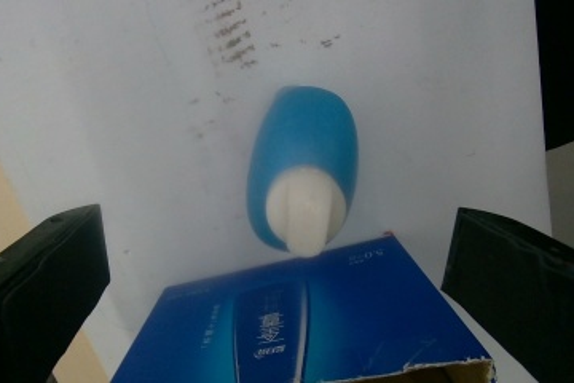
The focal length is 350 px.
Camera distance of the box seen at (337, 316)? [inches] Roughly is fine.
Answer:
10 in.
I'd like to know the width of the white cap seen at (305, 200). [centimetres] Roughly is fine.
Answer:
3 cm.
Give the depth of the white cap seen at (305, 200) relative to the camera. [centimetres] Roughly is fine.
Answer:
13 cm.
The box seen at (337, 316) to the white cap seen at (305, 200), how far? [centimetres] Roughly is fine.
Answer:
15 cm.
